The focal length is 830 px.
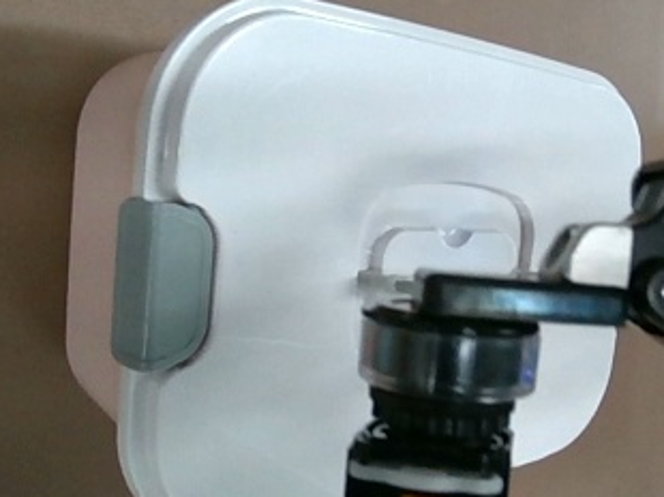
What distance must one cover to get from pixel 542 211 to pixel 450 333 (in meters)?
0.316

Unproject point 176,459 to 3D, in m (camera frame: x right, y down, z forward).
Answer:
(-0.061, 0.085, 0.340)

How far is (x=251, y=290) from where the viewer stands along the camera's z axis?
1.142ft

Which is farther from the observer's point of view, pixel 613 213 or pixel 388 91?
pixel 613 213

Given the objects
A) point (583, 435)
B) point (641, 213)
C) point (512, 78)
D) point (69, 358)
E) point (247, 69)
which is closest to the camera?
point (641, 213)

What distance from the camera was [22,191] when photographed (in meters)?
0.442

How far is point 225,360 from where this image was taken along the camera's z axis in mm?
346

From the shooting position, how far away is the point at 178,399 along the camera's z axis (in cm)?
33.6

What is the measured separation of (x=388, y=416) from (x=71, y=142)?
1.095 feet

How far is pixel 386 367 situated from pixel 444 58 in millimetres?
256

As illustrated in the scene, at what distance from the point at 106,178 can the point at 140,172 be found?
0.061 m

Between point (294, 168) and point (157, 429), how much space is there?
0.387 ft

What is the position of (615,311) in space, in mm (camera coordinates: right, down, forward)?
(58, 13, 164)

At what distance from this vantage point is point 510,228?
0.444m

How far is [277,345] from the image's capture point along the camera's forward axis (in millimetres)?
360

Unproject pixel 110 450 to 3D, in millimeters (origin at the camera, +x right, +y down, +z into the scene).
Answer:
(-127, 117, 495)

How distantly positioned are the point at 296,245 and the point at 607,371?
26.4cm

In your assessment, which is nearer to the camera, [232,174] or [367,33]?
[232,174]

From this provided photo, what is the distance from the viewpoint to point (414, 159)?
391mm

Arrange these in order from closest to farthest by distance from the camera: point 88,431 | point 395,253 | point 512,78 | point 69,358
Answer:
point 395,253
point 512,78
point 69,358
point 88,431

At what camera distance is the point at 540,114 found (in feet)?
1.444

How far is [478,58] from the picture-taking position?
403mm
